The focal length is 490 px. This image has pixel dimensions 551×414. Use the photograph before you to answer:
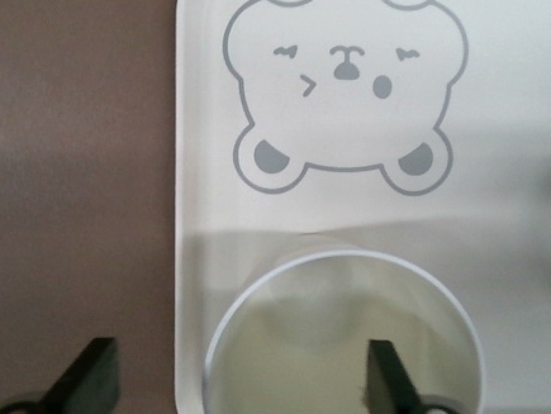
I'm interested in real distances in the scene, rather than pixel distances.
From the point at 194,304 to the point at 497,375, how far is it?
13.9cm

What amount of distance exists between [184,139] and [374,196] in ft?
0.277

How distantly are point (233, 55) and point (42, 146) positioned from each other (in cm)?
9.0

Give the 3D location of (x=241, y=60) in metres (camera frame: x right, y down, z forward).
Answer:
(-0.014, -0.061, 0.203)

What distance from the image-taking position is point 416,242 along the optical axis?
21.5 centimetres

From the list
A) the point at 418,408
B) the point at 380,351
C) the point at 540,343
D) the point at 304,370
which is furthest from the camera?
the point at 540,343

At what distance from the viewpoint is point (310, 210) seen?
0.693 ft

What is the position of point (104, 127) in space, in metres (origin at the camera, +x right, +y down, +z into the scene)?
(-0.073, -0.034, 0.207)

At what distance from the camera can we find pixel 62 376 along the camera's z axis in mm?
131

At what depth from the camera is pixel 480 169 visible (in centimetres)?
21.2

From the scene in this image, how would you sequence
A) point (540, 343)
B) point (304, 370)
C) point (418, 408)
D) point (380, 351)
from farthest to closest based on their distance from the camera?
point (540, 343), point (304, 370), point (380, 351), point (418, 408)

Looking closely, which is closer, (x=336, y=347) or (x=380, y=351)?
(x=380, y=351)

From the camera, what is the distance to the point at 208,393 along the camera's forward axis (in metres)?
0.132

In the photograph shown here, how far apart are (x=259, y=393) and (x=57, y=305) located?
0.331 ft

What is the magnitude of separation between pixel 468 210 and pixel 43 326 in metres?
0.192

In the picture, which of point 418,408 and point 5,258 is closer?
point 418,408

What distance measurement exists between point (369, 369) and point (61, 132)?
15.5 cm

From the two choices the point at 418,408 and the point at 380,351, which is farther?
the point at 380,351

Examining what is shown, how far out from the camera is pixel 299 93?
205 millimetres

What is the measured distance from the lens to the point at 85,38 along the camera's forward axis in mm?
203

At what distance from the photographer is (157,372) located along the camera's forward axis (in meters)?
0.220

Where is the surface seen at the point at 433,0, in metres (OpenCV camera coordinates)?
(0.067, -0.087, 0.203)

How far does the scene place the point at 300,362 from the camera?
0.205 m
